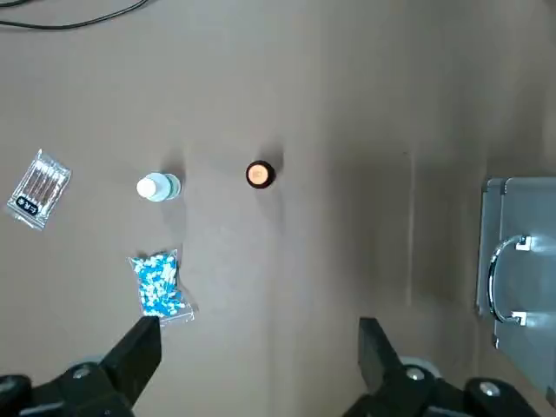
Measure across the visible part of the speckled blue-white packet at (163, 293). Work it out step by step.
Physical size ≈ 12.8 cm
Opposite edges: (153, 254), (170, 320)
Apparent size = sqrt((170 - 153)^2 + (320 - 254)^2) = 68 px
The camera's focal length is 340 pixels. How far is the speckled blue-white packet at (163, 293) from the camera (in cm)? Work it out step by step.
Distance from the camera = focal length * physical size / apparent size = 340 * 12.8 / 68 = 64.0 cm
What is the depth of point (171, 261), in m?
0.614
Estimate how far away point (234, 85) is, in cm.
58.7
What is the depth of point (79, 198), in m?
0.613
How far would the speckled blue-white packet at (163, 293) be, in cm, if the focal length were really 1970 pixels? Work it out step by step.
Distance from the camera = focal length * physical size / apparent size = 1970 * 12.8 / 68 = 370.8 cm
